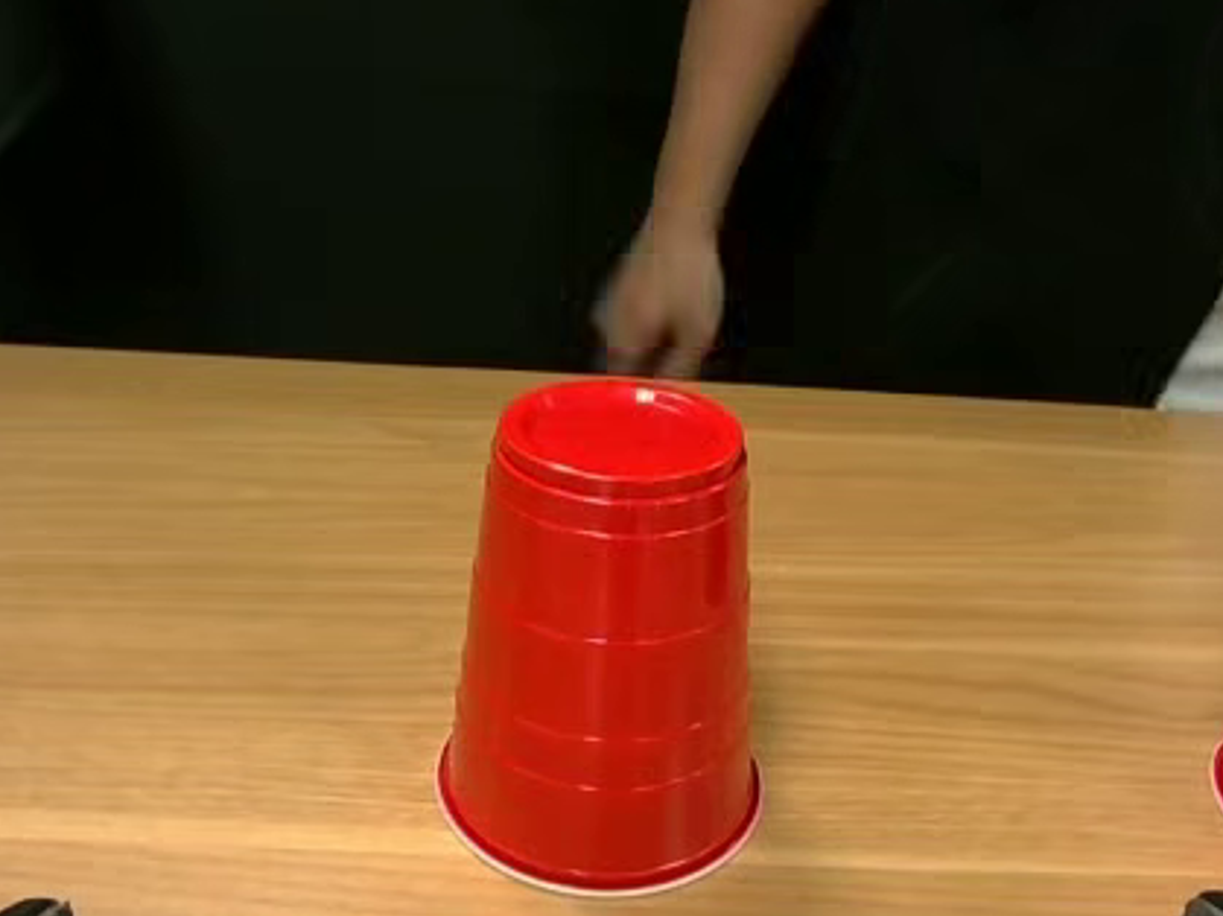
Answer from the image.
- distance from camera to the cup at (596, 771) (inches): 11
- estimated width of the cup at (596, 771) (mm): 71
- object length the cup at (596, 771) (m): 0.13
